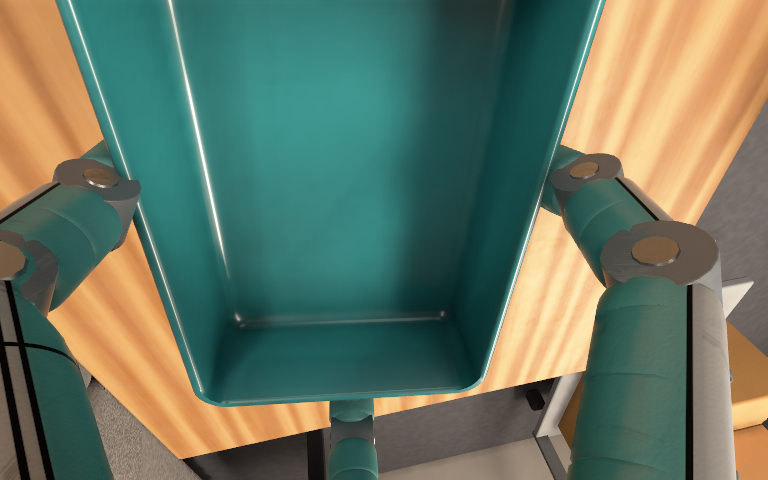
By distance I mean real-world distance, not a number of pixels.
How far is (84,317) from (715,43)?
0.724m

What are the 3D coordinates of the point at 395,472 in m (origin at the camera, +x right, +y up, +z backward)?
(0.084, -1.696, -2.821)

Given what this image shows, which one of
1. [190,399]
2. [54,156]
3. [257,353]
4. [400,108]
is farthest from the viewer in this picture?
[190,399]

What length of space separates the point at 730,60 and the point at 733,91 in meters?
0.041

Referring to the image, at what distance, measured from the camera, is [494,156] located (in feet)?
0.434

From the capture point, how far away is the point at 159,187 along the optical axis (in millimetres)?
106

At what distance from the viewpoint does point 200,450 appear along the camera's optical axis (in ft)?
2.226

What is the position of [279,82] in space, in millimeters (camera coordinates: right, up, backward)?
(-33, 50, -122)

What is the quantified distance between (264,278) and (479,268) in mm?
89

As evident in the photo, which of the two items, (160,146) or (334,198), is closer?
(160,146)

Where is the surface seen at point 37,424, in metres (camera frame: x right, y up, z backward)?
(-0.042, -0.022, -0.047)

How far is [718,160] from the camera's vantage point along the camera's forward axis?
0.473m

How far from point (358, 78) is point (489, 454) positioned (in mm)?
3296

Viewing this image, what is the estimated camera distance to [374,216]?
153 millimetres

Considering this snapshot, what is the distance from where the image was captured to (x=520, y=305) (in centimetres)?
58.5

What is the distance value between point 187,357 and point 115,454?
63.07 inches

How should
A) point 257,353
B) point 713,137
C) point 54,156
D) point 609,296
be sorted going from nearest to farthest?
point 609,296
point 257,353
point 54,156
point 713,137

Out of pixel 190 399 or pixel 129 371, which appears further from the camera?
pixel 190 399

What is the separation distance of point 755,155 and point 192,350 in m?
2.081

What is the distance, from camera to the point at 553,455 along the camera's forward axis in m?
2.166

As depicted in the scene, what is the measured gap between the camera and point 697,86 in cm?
40.1

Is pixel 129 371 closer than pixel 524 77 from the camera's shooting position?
No

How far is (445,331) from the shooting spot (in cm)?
17.8
